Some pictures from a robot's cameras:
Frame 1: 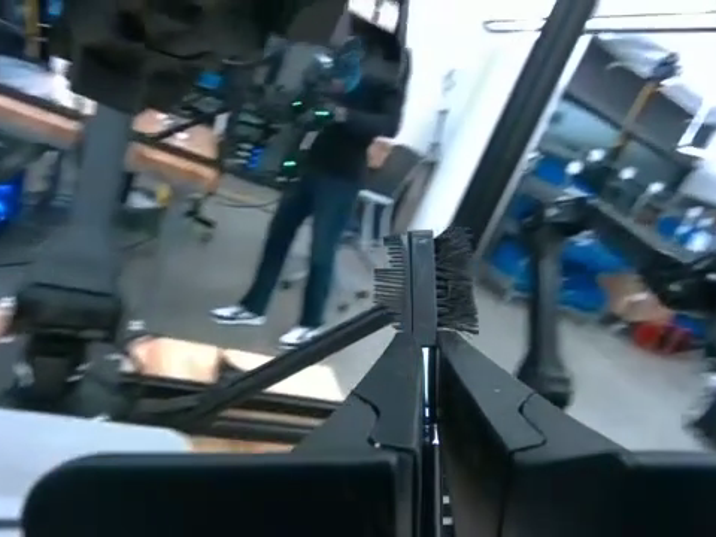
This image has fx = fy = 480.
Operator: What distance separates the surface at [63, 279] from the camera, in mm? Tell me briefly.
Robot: Maybe 443 mm.
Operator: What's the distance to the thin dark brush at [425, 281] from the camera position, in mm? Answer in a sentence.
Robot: It's 102 mm away.
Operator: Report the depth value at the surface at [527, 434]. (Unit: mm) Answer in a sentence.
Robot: I'd say 61 mm.
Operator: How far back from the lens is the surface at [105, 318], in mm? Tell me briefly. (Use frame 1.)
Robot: 465 mm or so.
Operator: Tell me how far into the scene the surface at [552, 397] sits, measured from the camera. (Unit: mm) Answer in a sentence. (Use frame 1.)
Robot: It's roughly 671 mm from the lens.
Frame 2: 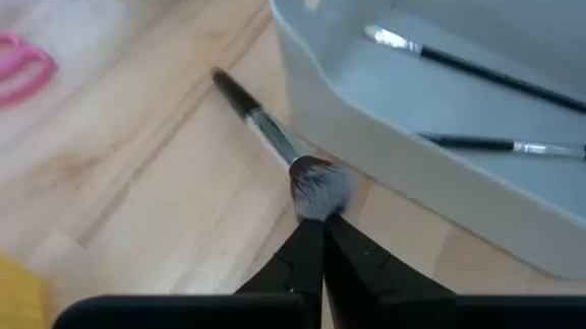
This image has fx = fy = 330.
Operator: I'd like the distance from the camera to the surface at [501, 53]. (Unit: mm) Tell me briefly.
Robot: Roughly 215 mm.
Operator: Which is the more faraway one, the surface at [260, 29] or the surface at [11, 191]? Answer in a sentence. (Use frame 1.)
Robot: The surface at [11, 191] is the farther one.
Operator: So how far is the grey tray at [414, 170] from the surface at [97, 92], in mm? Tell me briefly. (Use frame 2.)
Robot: Straight line: 191 mm.
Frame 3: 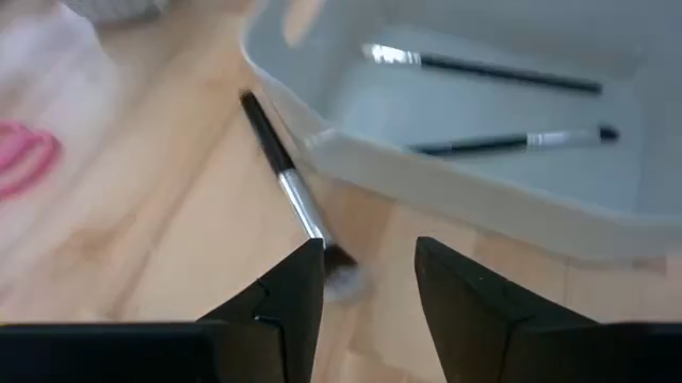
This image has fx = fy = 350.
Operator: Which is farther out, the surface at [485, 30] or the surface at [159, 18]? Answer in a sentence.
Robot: The surface at [159, 18] is deeper.
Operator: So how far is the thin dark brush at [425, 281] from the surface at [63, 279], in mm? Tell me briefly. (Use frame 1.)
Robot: 439 mm or so.
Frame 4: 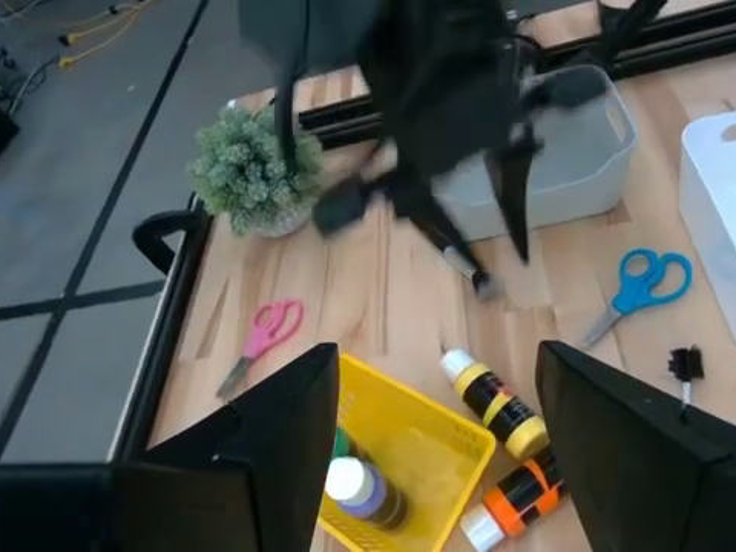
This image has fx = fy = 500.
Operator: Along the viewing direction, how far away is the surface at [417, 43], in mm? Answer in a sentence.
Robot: It's about 248 mm away.
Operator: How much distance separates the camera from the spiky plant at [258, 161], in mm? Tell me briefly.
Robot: Roughly 512 mm from the viewpoint.
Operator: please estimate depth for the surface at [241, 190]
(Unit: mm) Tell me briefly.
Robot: Around 519 mm.
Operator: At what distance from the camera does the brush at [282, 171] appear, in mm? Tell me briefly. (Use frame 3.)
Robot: Approximately 192 mm.
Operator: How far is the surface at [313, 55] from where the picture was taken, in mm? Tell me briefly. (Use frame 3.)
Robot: About 190 mm from the camera.
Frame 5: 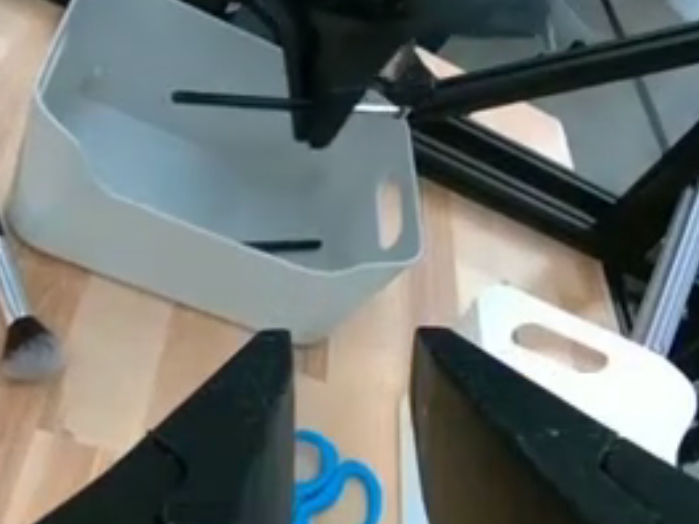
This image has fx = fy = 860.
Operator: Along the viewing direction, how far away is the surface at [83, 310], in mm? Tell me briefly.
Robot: Roughly 394 mm from the viewpoint.
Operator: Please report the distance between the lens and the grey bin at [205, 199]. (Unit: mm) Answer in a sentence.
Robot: I'd say 481 mm.
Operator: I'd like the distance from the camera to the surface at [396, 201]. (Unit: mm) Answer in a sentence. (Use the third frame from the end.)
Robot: Its depth is about 186 mm.
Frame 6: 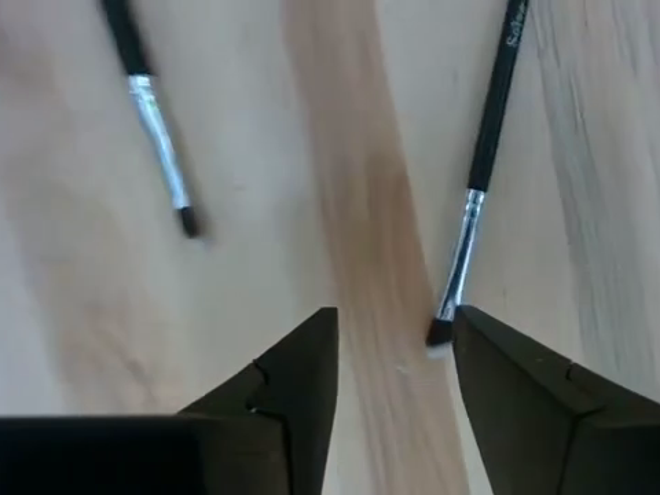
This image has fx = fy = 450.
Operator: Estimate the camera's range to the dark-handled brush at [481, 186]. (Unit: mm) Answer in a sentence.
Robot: I'd estimate 130 mm.
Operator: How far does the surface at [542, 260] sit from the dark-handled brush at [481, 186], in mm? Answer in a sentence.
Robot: My estimate is 30 mm.
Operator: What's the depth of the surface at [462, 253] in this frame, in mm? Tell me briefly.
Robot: About 136 mm.
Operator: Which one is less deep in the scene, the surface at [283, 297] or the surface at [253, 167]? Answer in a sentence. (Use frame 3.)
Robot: The closer one is the surface at [283, 297].
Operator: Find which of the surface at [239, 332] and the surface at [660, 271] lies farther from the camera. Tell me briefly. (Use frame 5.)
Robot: Looks like the surface at [660, 271].
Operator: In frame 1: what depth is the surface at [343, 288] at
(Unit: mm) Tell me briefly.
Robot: About 3581 mm.
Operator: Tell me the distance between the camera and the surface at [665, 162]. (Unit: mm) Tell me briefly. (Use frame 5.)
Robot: Maybe 625 mm.
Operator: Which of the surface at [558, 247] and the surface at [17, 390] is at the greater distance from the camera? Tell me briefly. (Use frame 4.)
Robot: The surface at [17, 390], by depth.
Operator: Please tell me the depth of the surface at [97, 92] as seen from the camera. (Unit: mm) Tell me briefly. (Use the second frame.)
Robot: Around 204 mm.
